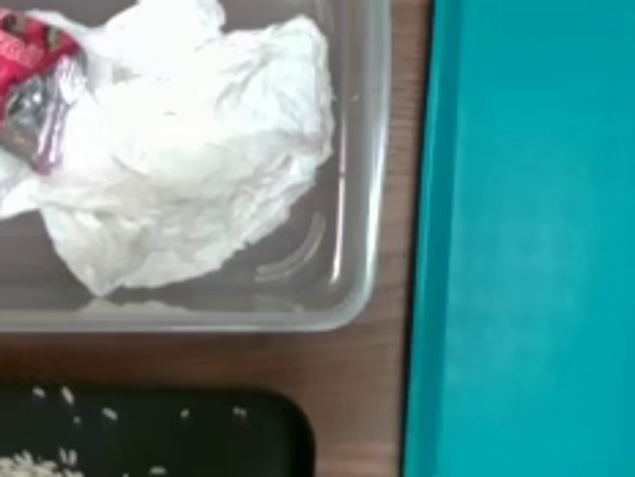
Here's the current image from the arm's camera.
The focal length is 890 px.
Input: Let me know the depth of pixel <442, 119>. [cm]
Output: 41.8 centimeters
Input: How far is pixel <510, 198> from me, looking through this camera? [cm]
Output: 42.0 centimeters
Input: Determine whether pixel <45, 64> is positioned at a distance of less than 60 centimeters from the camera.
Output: yes
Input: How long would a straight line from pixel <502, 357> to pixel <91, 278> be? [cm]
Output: 18.8 centimeters
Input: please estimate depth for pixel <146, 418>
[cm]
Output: 41.9 centimeters
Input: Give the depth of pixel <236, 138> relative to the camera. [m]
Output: 0.388 meters
